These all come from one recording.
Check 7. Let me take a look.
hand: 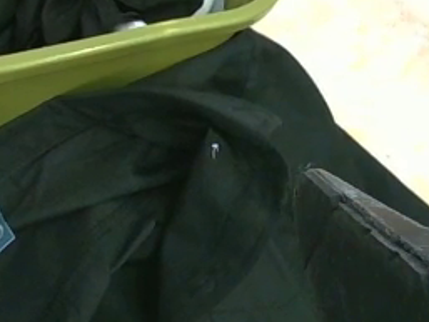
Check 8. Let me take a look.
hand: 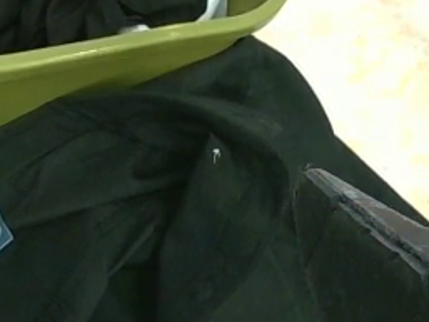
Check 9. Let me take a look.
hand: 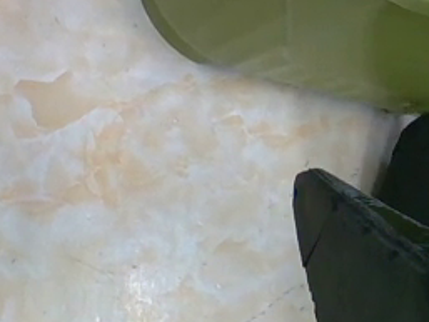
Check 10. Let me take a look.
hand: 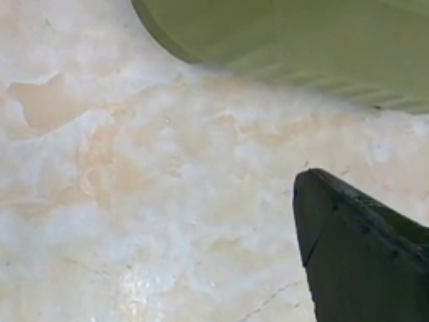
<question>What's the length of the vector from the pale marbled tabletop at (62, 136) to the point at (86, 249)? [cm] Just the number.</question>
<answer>5.9</answer>
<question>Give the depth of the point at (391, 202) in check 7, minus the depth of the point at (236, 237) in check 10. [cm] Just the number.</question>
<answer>15.3</answer>
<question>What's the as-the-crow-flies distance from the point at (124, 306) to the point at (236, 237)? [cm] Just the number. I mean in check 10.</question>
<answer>7.5</answer>
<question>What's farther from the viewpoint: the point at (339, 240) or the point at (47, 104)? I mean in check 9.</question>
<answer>point at (47, 104)</answer>
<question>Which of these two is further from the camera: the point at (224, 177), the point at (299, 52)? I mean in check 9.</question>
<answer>point at (224, 177)</answer>
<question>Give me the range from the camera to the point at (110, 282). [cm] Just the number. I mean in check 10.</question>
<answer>33.2</answer>
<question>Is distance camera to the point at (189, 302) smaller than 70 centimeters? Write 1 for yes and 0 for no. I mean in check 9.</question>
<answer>1</answer>
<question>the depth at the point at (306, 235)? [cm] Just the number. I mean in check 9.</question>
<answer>14.8</answer>
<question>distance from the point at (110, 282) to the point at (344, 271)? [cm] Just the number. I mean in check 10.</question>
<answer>22.4</answer>
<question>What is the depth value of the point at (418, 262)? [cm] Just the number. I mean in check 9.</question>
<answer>9.8</answer>
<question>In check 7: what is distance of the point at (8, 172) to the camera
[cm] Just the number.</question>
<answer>37.7</answer>
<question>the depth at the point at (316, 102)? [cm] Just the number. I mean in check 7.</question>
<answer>48.5</answer>
